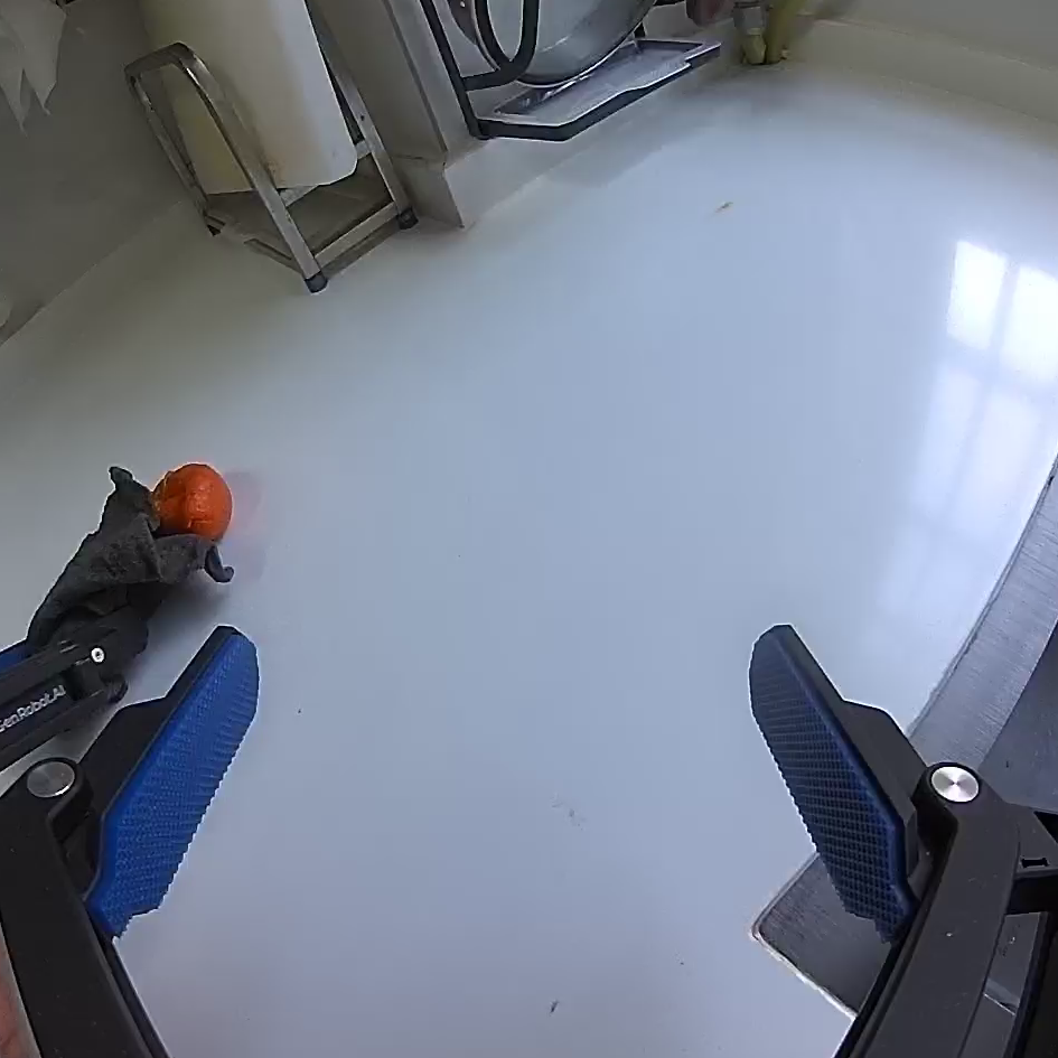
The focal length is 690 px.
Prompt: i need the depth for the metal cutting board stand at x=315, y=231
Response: ~37.9 centimeters

